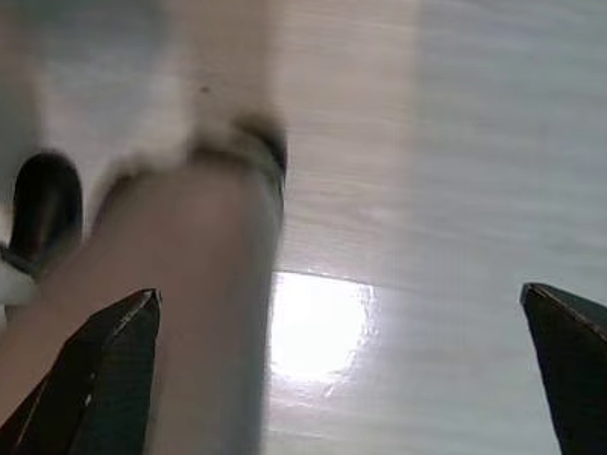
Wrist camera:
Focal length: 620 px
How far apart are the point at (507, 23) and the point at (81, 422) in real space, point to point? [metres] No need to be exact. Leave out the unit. 0.56
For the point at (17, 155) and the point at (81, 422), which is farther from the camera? point at (17, 155)
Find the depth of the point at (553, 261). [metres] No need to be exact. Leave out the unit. 0.60
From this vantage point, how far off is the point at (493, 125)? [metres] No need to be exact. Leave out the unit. 0.57
